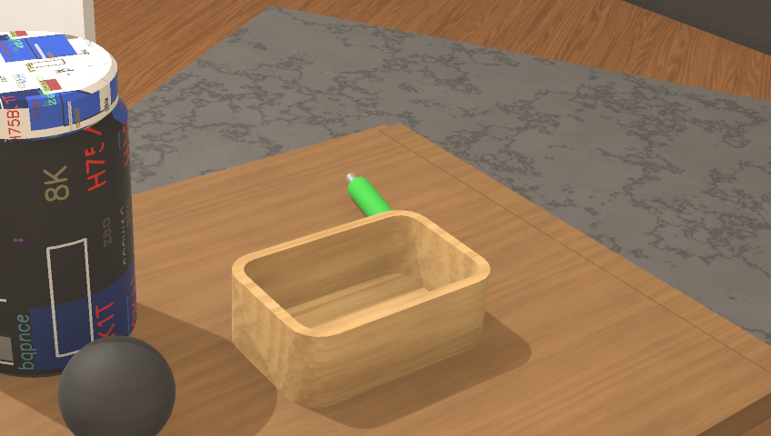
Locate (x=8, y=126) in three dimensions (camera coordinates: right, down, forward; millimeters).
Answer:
(-124, -30, 384)

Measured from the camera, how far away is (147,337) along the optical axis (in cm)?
46.7

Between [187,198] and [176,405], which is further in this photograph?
[187,198]

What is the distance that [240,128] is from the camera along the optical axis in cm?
130.1

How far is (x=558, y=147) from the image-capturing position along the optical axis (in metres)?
1.314

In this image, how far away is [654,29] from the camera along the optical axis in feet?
11.275

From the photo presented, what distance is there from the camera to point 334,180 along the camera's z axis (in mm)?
592

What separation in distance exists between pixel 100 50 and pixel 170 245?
0.418 feet

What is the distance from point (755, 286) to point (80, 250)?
2.664 ft

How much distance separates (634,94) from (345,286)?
1.032 metres

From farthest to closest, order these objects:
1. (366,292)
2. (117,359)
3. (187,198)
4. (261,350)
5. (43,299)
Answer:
(187,198) → (366,292) → (261,350) → (43,299) → (117,359)

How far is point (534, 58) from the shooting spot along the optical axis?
154.1 centimetres

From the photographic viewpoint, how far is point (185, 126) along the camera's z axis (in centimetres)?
129.5

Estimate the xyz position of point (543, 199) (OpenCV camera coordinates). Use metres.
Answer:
(0.163, -0.019, 1.206)

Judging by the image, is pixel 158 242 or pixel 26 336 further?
pixel 158 242

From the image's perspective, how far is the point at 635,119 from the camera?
4.576 ft

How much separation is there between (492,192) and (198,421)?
0.735ft
